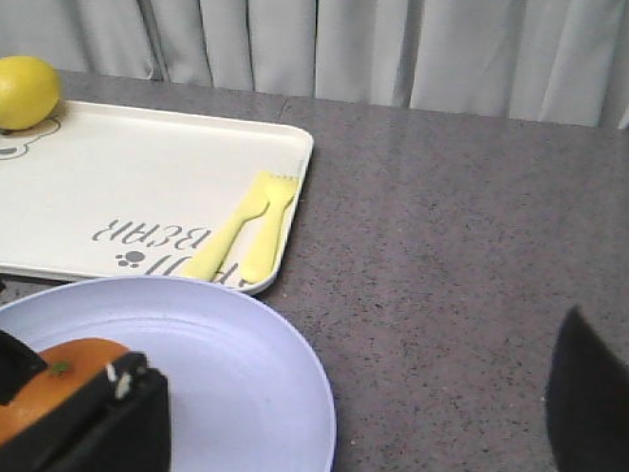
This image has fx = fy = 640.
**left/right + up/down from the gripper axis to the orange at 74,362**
12.8cm left and 9.8cm down.

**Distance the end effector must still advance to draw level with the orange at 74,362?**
16.0cm.

